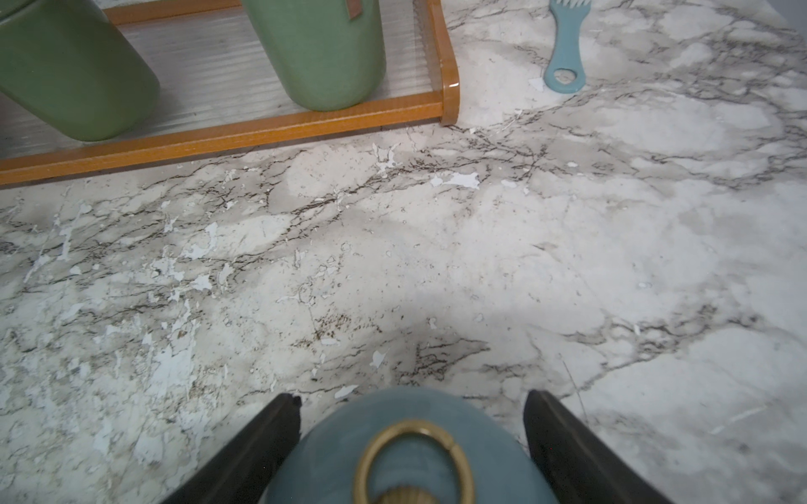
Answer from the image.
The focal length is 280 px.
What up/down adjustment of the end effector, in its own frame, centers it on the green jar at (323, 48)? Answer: up: 112 mm
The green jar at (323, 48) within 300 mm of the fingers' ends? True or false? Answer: true
